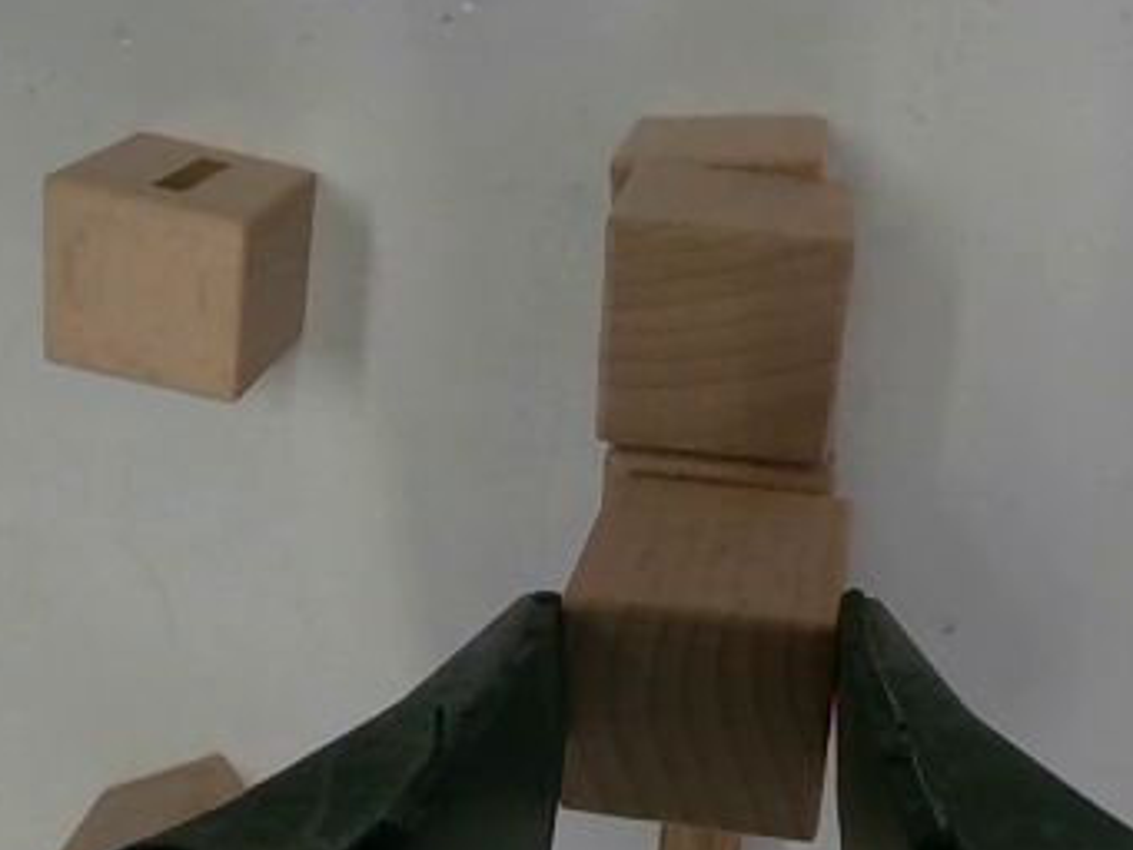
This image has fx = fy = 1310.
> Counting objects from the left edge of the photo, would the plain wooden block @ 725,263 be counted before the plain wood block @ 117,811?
no
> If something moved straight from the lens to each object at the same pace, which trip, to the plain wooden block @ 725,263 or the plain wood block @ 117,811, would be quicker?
the plain wooden block
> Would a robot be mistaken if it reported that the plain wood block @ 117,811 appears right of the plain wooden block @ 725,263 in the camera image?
yes
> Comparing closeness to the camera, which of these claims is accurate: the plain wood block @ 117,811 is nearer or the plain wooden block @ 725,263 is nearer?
the plain wooden block is nearer
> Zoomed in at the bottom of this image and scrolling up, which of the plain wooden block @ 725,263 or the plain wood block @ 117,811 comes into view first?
the plain wood block
